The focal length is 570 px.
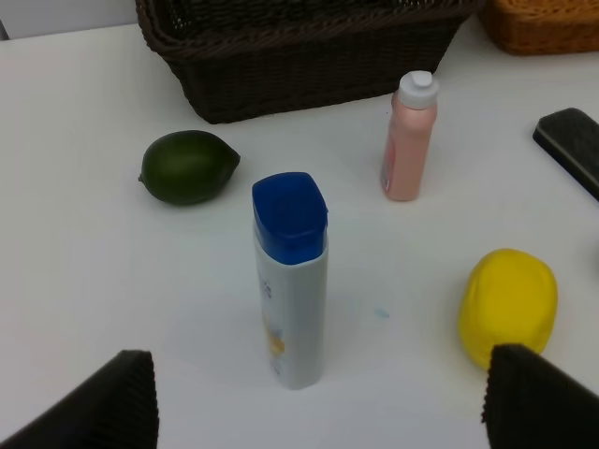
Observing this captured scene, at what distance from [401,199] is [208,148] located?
16.8 centimetres

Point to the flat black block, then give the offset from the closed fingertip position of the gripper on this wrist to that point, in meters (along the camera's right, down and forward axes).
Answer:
(573, 144), offset (0.235, -0.105, 0.386)

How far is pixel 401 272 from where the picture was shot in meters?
0.45

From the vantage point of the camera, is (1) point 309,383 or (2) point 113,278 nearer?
(1) point 309,383

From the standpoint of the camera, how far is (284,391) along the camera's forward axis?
38.8 cm

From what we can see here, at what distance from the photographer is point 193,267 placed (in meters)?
0.45

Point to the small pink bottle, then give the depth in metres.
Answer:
(409, 141), 0.430 metres

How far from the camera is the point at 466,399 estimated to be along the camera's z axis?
38.6 cm

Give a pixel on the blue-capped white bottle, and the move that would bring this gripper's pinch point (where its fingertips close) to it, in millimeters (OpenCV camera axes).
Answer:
[293, 280], offset (-9, -6, 145)

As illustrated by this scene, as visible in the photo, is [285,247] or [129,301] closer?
[285,247]

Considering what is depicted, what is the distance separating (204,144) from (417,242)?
19.0 cm

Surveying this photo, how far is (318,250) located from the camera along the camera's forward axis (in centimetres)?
25.5

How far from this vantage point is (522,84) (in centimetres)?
58.1

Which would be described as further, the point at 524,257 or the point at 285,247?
the point at 524,257

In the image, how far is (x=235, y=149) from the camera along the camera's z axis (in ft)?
1.71

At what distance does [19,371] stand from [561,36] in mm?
570

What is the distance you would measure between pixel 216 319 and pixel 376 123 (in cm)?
24.9

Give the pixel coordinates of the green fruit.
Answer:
(189,166)

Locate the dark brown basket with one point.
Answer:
[309, 75]

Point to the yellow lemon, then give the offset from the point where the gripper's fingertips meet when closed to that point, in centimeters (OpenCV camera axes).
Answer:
(508, 303), offset (12.6, 1.7, 23.8)

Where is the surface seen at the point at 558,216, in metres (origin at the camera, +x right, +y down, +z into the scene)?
(0.213, -0.010, 0.482)

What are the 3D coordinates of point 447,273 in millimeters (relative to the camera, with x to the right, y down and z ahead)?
(112, 35, 446)

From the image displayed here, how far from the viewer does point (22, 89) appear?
563mm
